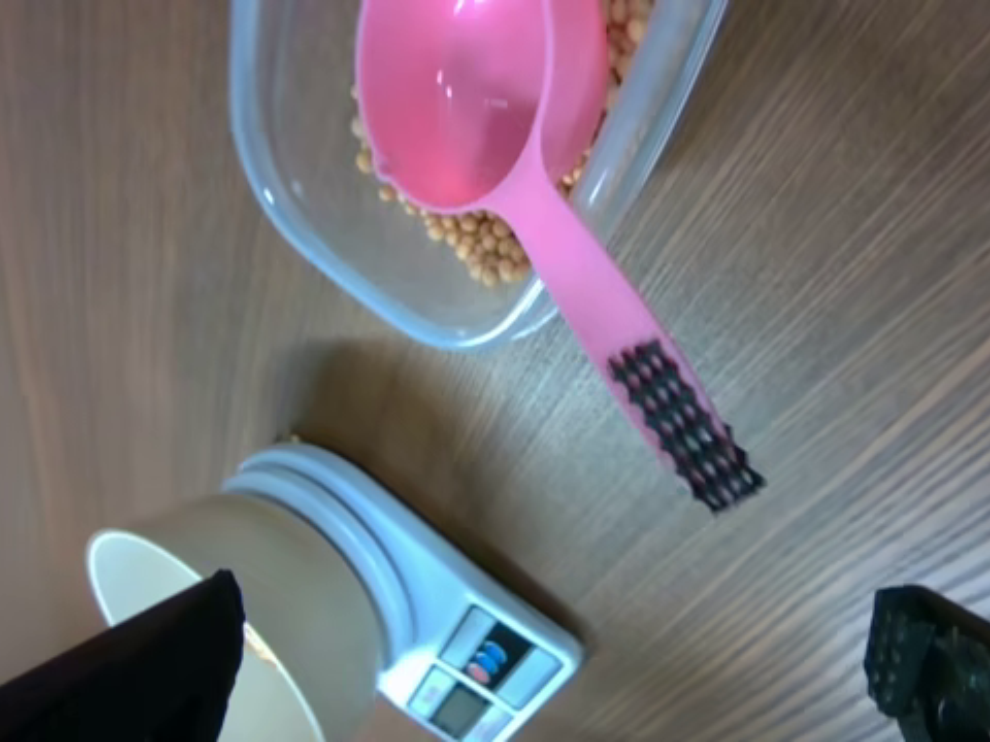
side shift to align with the bowl located at (364, 244):
left by 64 mm
fingertips → the white scale located at (483, 658):
292 mm
the bowl located at (364, 244) depth estimate:
209 mm
